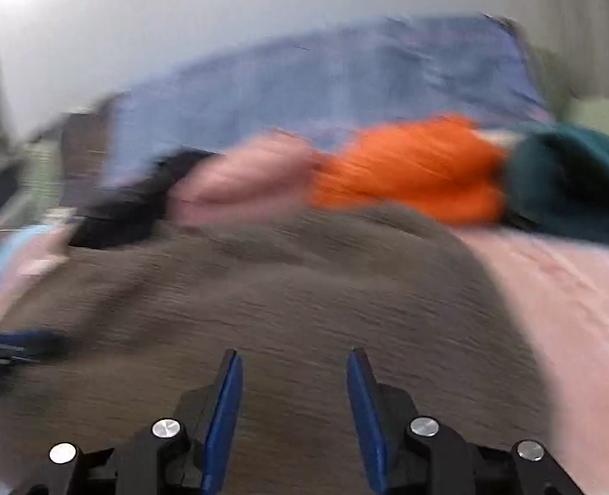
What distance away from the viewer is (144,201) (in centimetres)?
56.3

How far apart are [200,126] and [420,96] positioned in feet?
2.530

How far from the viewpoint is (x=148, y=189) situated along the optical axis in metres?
0.583

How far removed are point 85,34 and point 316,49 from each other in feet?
3.705

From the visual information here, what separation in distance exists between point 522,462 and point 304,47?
1360 millimetres

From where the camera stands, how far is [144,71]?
134.4cm

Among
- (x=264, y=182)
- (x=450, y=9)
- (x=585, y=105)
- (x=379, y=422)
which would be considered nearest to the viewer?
(x=379, y=422)

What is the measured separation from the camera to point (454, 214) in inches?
16.54

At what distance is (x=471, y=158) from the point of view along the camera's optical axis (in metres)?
0.401

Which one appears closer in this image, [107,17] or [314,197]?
[314,197]

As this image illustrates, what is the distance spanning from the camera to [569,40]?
3.224 ft

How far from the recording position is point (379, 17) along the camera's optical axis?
1.161m

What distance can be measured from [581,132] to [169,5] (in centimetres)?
154.4

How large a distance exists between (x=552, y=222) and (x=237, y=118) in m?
1.090

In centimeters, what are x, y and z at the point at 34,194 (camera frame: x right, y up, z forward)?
(-138.3, 30.0, 147.3)

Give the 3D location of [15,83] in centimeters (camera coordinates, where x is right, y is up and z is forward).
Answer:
(-162.3, 96.7, 140.6)

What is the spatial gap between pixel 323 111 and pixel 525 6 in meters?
1.020

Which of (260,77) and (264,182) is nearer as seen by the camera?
(264,182)

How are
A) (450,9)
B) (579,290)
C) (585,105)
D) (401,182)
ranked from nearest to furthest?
(579,290) < (401,182) < (585,105) < (450,9)

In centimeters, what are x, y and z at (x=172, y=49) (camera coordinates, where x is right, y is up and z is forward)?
(-54.6, 84.1, 129.4)

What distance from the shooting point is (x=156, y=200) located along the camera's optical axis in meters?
0.563

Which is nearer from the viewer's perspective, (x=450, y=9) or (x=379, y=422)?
(x=379, y=422)

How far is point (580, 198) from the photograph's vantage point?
0.320 metres
